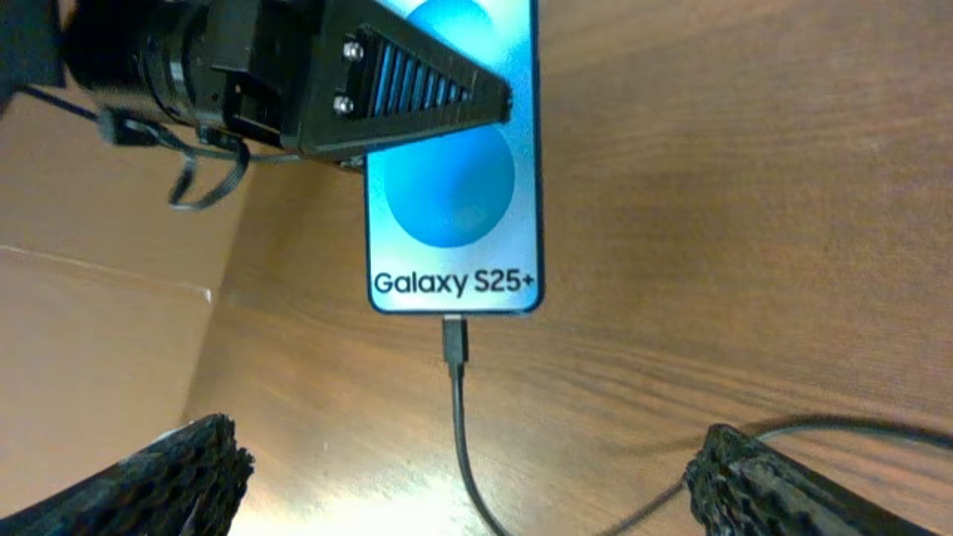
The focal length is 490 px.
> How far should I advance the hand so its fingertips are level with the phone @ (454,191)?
11.9 cm
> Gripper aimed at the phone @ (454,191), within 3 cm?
yes
